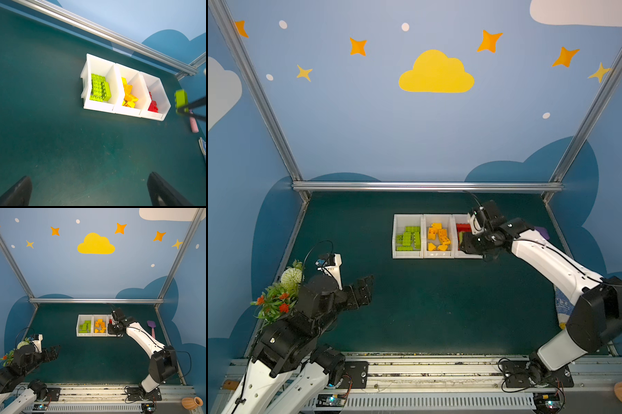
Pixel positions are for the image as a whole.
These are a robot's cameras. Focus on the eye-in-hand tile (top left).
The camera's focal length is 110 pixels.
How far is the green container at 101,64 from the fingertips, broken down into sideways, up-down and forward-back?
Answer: right: 2.2 in, up: 1.8 in and forward: 15.6 in
